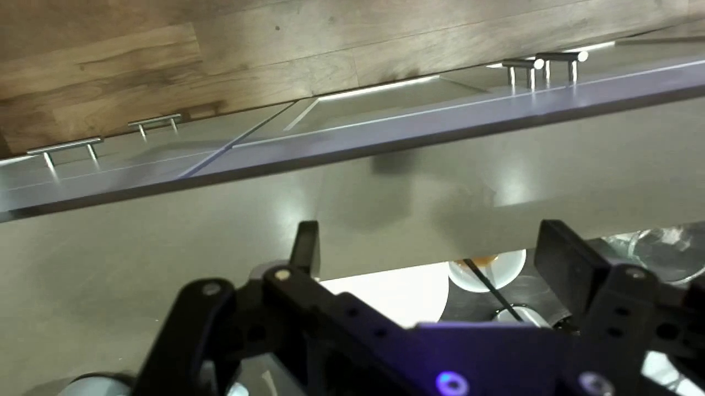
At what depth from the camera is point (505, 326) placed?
0.098 metres

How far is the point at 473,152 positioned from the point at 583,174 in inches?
3.18

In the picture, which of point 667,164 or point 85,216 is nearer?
point 667,164

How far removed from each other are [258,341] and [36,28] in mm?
1489

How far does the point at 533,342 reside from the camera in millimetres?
91

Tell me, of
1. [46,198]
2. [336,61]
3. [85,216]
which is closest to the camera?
[85,216]

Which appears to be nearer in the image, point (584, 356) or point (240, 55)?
point (584, 356)

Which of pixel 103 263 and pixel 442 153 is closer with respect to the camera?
pixel 442 153

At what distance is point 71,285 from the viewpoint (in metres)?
0.328

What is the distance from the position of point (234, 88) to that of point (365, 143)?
1023 mm

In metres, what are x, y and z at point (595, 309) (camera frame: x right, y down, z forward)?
(0.055, 0.025, 0.093)

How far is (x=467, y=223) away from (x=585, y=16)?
3.755ft

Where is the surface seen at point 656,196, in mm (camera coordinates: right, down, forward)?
(219, -2, 294)

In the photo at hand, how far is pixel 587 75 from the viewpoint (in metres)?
0.522

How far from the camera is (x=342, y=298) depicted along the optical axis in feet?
0.319

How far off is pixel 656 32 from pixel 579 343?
55.18 inches

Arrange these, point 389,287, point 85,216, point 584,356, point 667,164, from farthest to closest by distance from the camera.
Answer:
1. point 389,287
2. point 85,216
3. point 667,164
4. point 584,356

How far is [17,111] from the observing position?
125.7 cm

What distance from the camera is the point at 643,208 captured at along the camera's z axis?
0.297 m

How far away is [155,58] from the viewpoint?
1.197 metres

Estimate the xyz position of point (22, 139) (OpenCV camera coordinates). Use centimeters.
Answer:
(-105.5, -19.0, 128.4)

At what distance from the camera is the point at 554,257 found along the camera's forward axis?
14.7 cm

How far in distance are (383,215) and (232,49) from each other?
3.478 feet
